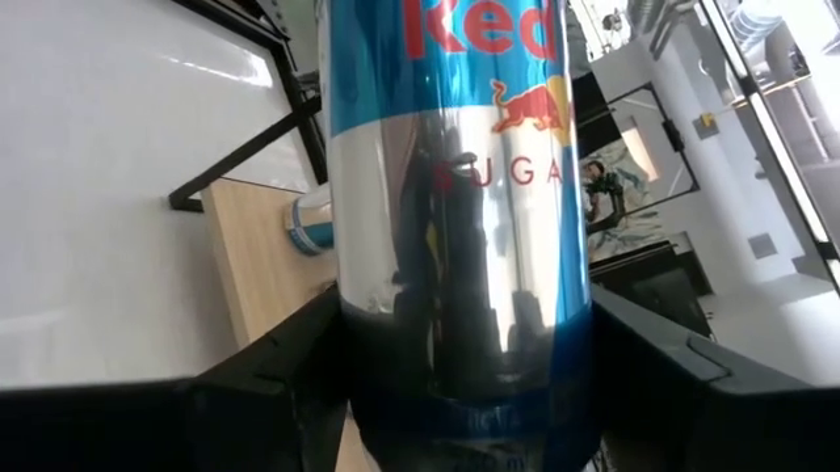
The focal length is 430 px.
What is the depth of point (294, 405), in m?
0.066
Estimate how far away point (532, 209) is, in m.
0.075
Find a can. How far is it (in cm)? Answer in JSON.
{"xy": [448, 83], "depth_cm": 7.4}
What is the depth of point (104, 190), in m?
0.286
